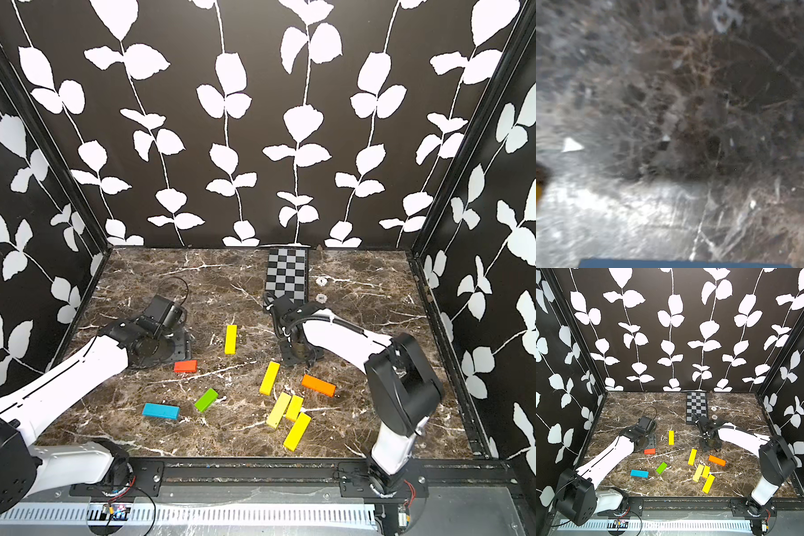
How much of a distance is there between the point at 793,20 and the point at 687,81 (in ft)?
0.144

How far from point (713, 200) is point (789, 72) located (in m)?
0.058

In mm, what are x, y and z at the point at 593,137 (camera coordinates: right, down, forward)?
(-30, 2, 119)

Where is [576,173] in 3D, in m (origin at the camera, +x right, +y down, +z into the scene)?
(-0.038, 0.015, 0.123)

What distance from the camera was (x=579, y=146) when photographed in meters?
0.120

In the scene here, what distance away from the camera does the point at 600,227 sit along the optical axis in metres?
0.131

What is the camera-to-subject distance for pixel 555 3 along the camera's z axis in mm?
105

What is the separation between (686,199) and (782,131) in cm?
4.8

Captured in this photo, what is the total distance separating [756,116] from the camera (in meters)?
0.120

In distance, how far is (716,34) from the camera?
4.33 inches

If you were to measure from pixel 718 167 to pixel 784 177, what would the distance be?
0.030 m

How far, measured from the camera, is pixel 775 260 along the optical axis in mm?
141

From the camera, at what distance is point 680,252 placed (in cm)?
13.7

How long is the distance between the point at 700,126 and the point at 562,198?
6.4cm

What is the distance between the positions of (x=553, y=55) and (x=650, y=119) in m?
0.041

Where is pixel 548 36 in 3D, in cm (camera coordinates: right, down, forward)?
(-4.2, -3.1, 10.8)

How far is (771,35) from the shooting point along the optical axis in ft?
0.364

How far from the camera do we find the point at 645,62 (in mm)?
112
